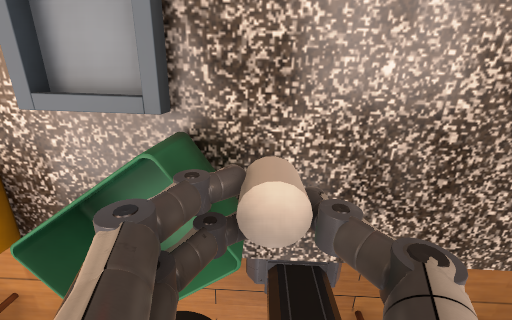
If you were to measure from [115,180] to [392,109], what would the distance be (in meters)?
0.293

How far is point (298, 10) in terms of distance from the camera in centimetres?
20.0

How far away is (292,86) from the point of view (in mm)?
220

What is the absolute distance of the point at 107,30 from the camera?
0.679 feet

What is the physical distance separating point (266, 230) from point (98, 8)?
238 millimetres

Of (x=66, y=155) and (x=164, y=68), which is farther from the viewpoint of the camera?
(x=66, y=155)

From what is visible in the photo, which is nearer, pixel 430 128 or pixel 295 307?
pixel 430 128

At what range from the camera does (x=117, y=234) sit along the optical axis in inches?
2.49

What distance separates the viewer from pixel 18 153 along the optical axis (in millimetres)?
251

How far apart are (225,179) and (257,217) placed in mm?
26

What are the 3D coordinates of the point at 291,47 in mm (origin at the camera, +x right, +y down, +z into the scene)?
(32, -101, 210)

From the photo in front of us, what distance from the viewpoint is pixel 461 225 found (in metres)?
0.263

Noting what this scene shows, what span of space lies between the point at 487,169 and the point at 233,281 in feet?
4.948

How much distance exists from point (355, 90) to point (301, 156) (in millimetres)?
81

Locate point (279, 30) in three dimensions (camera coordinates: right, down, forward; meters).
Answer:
(0.021, -0.114, 0.206)

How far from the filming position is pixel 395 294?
6.4cm

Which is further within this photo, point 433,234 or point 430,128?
point 433,234

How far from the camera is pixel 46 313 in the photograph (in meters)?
1.627

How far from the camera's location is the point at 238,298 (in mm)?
1529

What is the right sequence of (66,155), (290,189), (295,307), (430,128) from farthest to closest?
1. (295,307)
2. (66,155)
3. (430,128)
4. (290,189)

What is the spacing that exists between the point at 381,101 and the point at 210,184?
195 millimetres

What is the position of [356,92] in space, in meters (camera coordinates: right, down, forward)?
(0.095, -0.064, 0.220)

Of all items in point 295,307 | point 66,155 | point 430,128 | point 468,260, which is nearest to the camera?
point 430,128
